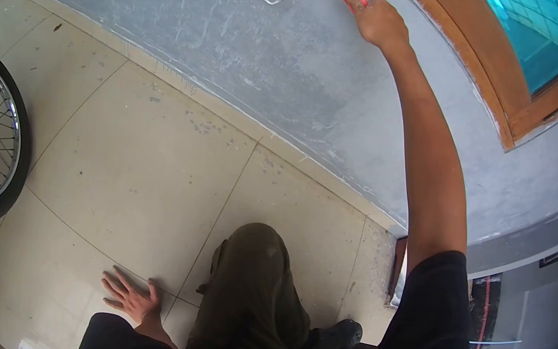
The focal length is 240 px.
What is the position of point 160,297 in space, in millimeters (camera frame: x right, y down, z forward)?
(-313, 347, 526)

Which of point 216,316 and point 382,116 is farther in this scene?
point 382,116

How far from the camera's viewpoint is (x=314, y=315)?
30.31 inches

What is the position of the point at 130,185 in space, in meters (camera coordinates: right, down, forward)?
(-0.431, 0.039, 0.596)

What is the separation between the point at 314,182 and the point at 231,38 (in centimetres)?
61.0

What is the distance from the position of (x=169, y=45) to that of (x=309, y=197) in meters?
0.731

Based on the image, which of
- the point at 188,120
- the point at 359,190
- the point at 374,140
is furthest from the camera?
the point at 359,190

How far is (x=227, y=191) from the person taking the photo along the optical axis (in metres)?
0.743

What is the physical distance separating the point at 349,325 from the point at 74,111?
122.0 cm

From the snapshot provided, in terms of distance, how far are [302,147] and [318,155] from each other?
6.6 centimetres

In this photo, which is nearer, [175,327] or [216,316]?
[216,316]

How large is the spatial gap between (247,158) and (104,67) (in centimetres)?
64.2

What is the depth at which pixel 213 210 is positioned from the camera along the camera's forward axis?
707 mm

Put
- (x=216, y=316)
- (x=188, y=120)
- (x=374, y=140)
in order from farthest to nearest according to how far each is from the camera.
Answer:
(x=188, y=120)
(x=374, y=140)
(x=216, y=316)

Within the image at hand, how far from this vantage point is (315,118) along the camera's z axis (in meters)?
0.690

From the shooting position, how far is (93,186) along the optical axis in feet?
1.737

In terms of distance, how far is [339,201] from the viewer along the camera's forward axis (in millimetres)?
964

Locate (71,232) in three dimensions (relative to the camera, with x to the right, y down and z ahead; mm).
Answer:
(-558, 178, 448)

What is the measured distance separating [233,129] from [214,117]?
0.276 ft

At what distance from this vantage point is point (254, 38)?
524 mm

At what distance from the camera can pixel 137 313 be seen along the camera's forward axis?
464mm

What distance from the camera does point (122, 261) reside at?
518 mm

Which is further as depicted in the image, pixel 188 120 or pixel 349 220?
pixel 349 220
